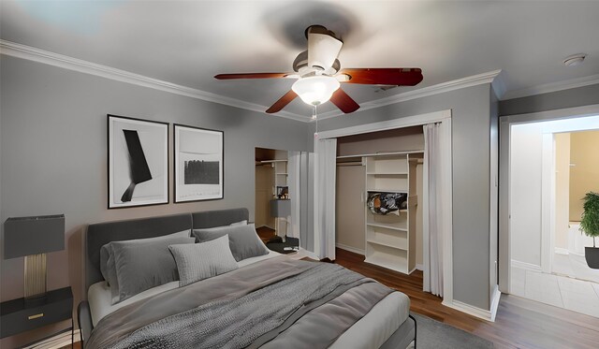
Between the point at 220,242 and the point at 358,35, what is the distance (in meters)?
2.30

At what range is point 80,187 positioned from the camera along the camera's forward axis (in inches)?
93.0

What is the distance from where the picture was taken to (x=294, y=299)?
181 cm

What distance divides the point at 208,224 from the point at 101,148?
1.38 meters

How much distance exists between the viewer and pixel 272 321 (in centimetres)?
157

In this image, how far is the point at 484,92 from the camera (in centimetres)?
267

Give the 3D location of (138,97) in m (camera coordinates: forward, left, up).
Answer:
(2.72, 1.77, 0.85)

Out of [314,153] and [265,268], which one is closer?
[265,268]

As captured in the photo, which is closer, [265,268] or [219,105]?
[265,268]

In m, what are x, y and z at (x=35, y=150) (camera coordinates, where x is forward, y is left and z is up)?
(2.14, 2.30, 0.21)

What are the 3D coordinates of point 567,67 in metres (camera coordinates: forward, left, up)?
(2.44, -2.66, 1.06)

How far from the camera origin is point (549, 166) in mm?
3988

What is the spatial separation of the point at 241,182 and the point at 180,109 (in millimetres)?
1268

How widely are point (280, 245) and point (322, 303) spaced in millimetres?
2192

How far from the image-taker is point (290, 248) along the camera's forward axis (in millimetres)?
3838

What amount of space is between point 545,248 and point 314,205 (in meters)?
3.76

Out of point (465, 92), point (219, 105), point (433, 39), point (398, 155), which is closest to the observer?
point (433, 39)

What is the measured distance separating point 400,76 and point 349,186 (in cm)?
360

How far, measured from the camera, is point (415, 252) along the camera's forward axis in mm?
4121

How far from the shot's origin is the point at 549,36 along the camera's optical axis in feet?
6.28

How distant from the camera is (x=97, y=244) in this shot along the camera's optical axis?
7.70 ft

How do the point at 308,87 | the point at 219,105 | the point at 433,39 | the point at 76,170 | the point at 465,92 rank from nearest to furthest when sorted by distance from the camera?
the point at 308,87 → the point at 433,39 → the point at 76,170 → the point at 465,92 → the point at 219,105
